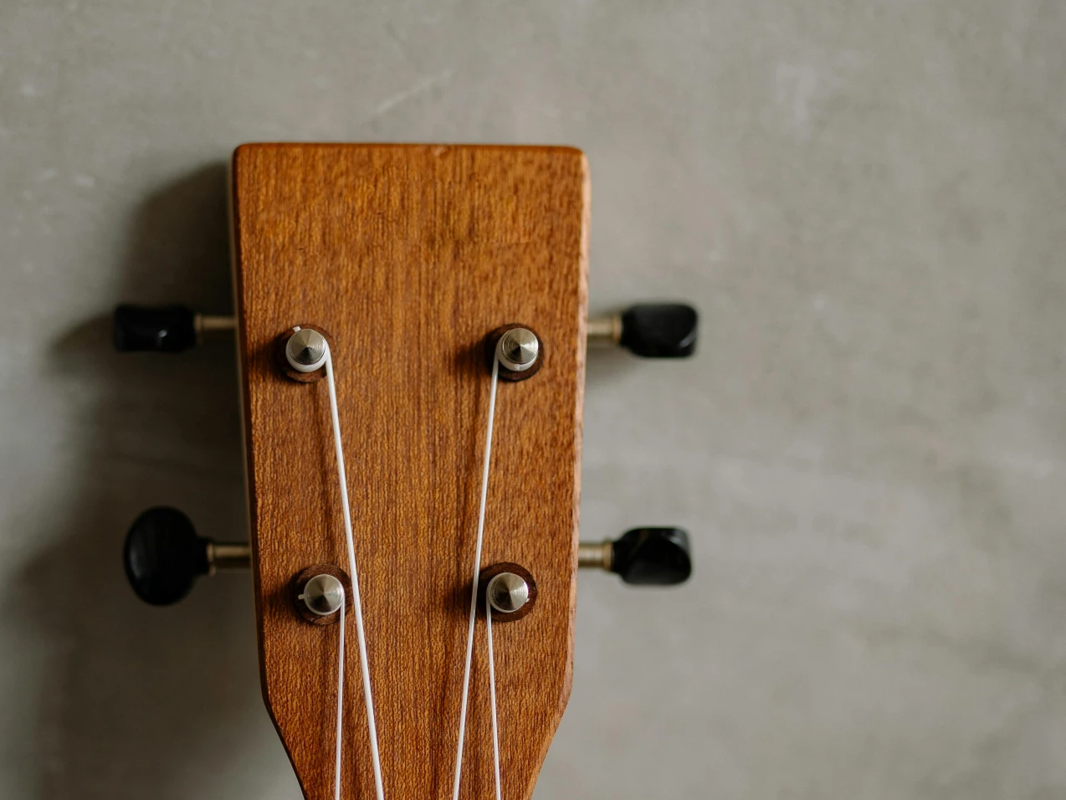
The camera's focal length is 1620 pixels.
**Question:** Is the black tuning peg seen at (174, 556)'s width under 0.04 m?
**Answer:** Yes.

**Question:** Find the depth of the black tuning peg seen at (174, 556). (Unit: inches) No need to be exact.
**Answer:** About 11 in.

